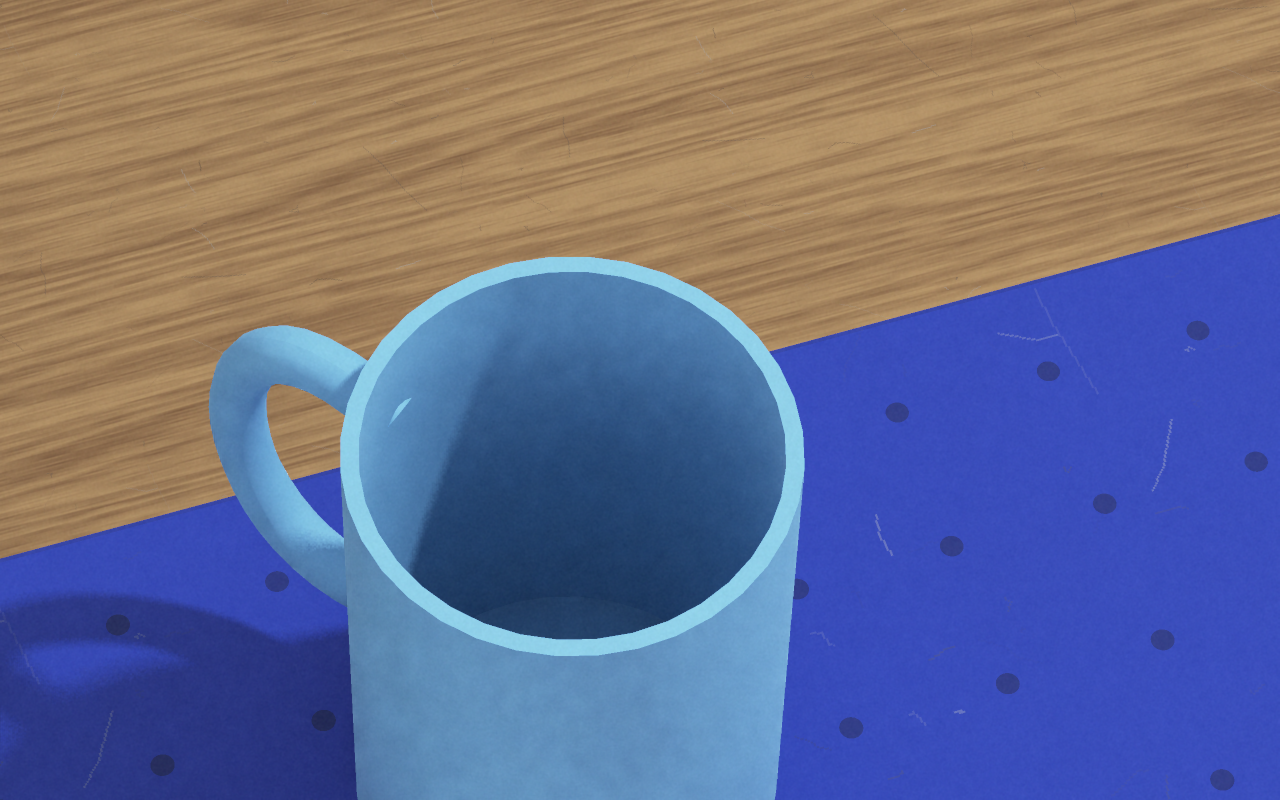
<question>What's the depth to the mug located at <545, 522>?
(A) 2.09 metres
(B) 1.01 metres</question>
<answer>B</answer>
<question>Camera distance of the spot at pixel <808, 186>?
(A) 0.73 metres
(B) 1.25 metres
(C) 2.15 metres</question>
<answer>C</answer>
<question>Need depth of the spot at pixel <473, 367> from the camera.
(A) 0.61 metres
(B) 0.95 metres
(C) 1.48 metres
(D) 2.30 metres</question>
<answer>B</answer>
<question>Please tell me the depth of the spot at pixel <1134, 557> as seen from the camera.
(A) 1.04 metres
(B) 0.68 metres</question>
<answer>A</answer>
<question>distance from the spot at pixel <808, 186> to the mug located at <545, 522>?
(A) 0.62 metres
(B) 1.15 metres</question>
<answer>B</answer>
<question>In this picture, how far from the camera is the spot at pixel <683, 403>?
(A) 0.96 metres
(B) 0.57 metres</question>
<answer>A</answer>
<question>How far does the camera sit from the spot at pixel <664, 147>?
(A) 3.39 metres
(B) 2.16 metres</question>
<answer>B</answer>
